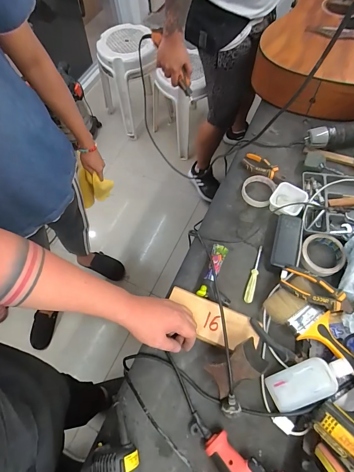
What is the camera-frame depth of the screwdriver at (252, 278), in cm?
64.0
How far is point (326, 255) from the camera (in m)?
0.629
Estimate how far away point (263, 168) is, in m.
0.744
